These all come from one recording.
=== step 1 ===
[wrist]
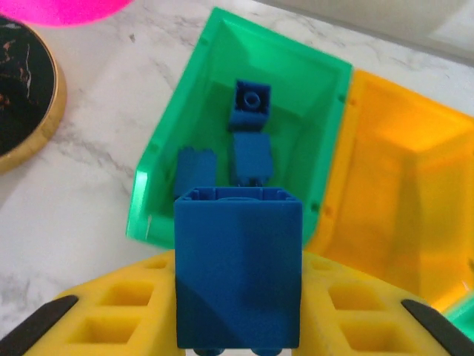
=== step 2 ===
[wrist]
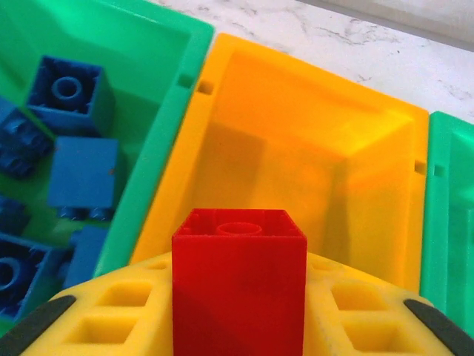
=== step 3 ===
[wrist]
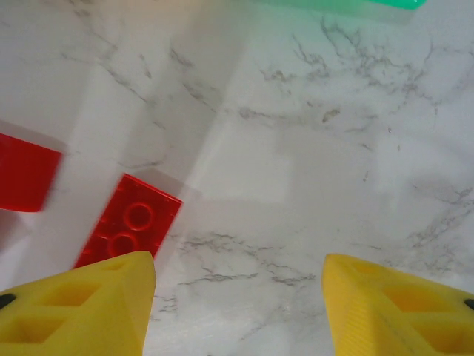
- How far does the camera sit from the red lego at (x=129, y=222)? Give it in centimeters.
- roughly 14.0 cm
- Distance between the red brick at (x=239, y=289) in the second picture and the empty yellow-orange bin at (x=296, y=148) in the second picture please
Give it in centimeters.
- roughly 15.6 cm
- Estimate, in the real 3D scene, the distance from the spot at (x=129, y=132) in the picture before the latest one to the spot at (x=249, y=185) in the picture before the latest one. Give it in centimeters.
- roughly 8.9 cm
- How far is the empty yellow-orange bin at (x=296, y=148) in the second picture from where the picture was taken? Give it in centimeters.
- roughly 21.0 cm
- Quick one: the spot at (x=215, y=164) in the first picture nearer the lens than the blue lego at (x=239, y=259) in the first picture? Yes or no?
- no
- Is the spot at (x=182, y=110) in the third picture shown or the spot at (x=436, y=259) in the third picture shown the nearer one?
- the spot at (x=182, y=110) in the third picture shown
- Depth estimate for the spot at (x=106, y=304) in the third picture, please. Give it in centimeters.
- roughly 6.4 cm
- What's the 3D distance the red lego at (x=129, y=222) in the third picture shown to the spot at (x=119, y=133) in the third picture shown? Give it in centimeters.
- roughly 5.0 cm
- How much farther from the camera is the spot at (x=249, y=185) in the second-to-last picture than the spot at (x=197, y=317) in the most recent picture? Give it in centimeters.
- 3.5 cm
